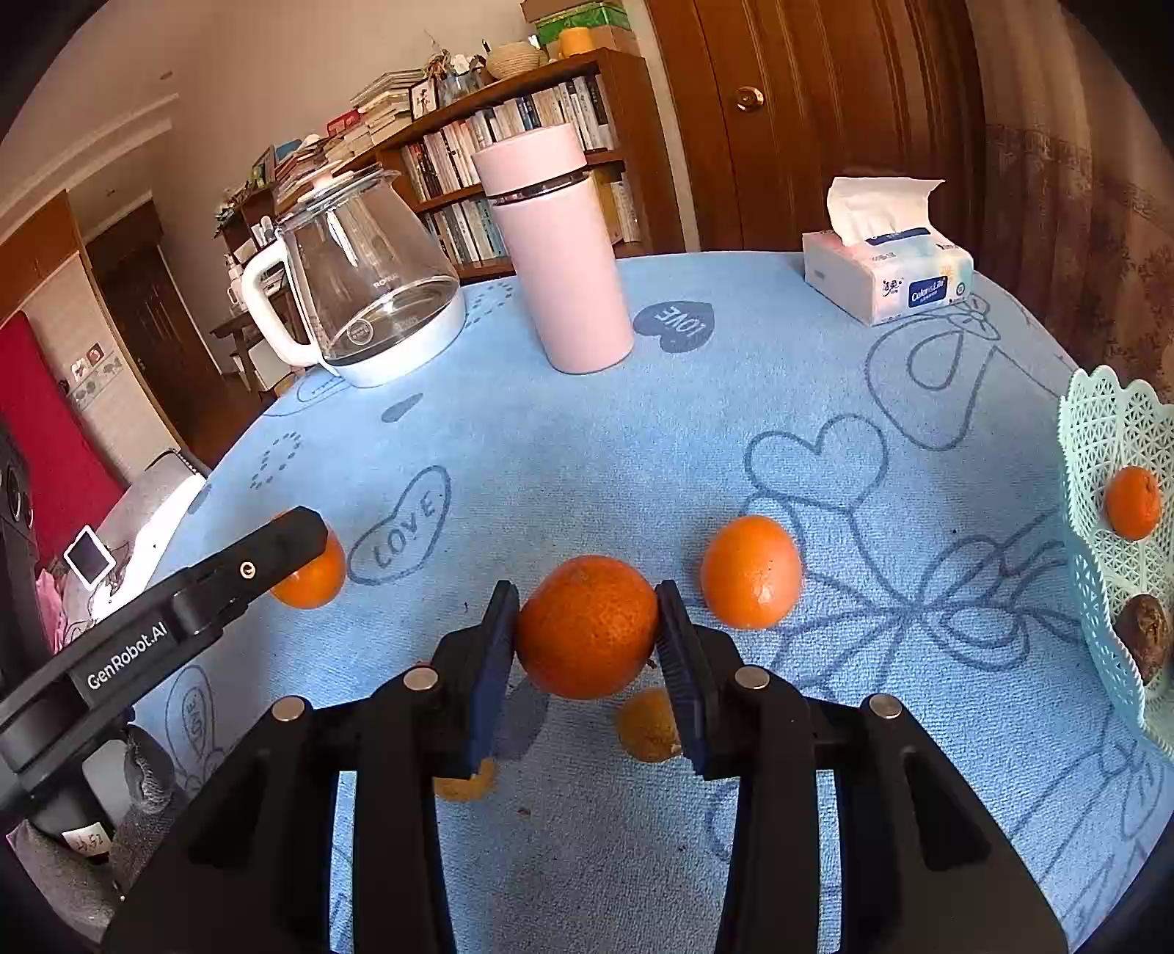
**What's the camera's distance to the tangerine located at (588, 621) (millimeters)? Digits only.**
100

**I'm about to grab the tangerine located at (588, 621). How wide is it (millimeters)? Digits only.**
33

